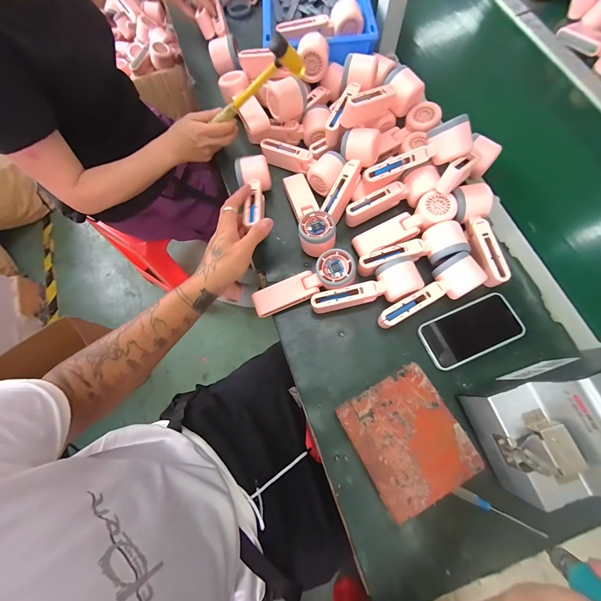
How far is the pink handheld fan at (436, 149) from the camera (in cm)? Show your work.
Edges: (366, 181), (471, 129)
Real span ~ 19.0 cm
Span in pixels = sqrt((471 - 366)**2 + (181 - 129)**2) = 117 px
Focal length ~ 280 px
Distance from the camera = focal length * real span / span in pixels = 280 * 19.0 / 117 = 45.5 cm
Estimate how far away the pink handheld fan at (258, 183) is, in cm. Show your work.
Edges: (247, 156), (257, 223)
Real span ~ 11.5 cm
Span in pixels = sqrt((257 - 247)**2 + (223 - 156)**2) = 68 px
Distance from the camera = focal length * real span / span in pixels = 280 * 11.5 / 68 = 47.4 cm
